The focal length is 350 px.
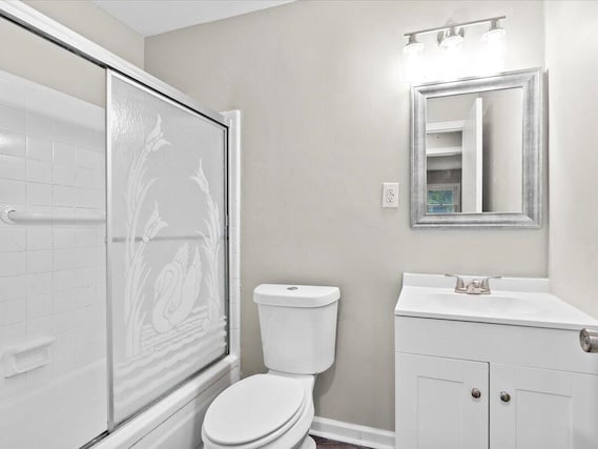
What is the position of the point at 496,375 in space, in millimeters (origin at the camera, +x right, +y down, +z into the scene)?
(672, 514, 1159)

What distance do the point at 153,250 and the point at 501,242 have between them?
4.93 ft

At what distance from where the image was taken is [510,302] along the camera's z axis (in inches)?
56.0

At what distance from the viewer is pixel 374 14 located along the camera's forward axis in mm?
1734

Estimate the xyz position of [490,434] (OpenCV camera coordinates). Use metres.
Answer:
(0.66, 0.72, 1.17)

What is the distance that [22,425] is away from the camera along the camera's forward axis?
148cm

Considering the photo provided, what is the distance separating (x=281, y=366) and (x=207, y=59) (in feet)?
5.82

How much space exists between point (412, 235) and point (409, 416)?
786 millimetres

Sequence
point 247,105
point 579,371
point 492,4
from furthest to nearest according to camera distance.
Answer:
point 247,105
point 492,4
point 579,371

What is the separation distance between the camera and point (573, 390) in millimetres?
1072

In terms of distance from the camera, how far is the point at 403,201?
1.69 metres

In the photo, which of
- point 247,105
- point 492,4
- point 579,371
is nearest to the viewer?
point 579,371

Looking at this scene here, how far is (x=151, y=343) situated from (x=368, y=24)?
5.85ft

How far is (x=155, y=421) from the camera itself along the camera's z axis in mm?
1365

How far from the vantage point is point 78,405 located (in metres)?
1.67

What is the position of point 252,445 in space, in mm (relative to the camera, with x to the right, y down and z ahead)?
(-149, 716, 1136)

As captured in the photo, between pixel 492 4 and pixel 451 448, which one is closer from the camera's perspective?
pixel 451 448

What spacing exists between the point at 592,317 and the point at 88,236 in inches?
84.8

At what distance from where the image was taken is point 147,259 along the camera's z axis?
4.56 ft

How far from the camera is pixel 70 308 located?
1713 millimetres

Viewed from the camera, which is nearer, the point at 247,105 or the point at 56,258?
the point at 56,258

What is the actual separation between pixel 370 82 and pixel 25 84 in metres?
1.55
